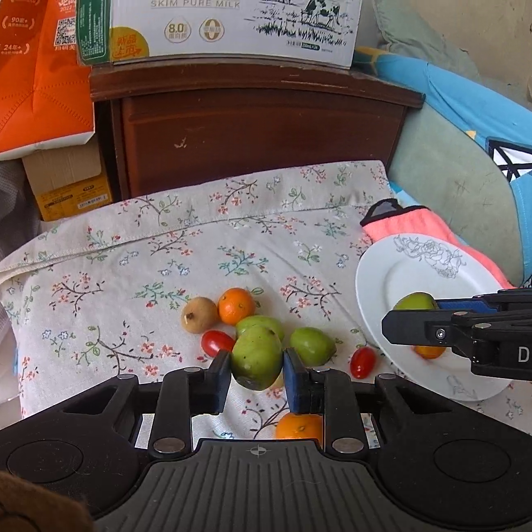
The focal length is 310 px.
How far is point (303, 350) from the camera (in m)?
0.217
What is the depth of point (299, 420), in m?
0.171
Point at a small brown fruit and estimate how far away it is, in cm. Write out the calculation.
Pixel: (198, 314)
Edge pixels: (181, 324), (216, 305)
Apparent span = sqrt((216 - 181)^2 + (324 - 305)^2) = 40 px
Actual span ≈ 3.1 cm
Distance = focal length * actual span / apparent span = 310 * 3.1 / 40 = 24.0 cm
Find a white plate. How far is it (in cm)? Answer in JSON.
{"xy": [401, 264], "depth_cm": 30.6}
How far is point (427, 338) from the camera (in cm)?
13.3
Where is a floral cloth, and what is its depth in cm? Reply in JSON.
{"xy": [94, 296], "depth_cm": 25.0}
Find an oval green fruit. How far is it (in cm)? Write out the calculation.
Pixel: (314, 348)
Edge pixels: (296, 329), (327, 360)
Apparent span = sqrt((327 - 296)^2 + (360 - 329)^2) = 44 px
Actual span ≈ 3.3 cm
Distance = focal length * actual span / apparent span = 310 * 3.3 / 44 = 23.2 cm
